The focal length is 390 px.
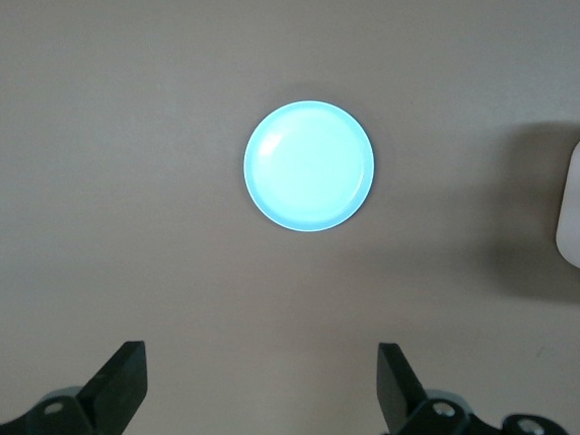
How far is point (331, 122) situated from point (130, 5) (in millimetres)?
339

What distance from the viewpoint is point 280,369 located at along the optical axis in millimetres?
627

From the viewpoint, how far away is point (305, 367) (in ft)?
2.04

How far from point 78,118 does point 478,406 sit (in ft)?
2.50

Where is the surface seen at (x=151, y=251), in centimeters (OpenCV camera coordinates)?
(-21.8, 5.4, 61.5)

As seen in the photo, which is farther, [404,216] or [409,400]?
[404,216]

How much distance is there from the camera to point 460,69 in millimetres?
546

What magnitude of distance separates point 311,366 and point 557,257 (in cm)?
40.0

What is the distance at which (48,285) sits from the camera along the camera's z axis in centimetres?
63.5

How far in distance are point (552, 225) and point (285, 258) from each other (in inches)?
15.35

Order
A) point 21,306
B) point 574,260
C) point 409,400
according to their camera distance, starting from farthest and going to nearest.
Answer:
1. point 21,306
2. point 574,260
3. point 409,400

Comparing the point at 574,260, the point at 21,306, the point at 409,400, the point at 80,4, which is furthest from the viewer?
the point at 21,306

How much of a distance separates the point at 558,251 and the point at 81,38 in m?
0.77

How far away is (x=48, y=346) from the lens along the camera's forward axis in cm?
65.1

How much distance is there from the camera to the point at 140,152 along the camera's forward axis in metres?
0.59

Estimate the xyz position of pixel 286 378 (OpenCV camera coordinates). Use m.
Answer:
(-0.006, 0.258, 0.628)

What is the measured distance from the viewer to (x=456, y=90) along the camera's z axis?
0.55m

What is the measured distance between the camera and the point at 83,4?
1.867ft

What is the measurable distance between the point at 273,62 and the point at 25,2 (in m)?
0.38

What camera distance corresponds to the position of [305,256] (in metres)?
0.60

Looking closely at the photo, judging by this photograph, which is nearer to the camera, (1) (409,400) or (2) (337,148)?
(1) (409,400)

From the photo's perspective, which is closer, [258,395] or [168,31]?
[168,31]

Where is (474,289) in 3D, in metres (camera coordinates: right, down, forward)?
(0.275, 0.108, 0.587)
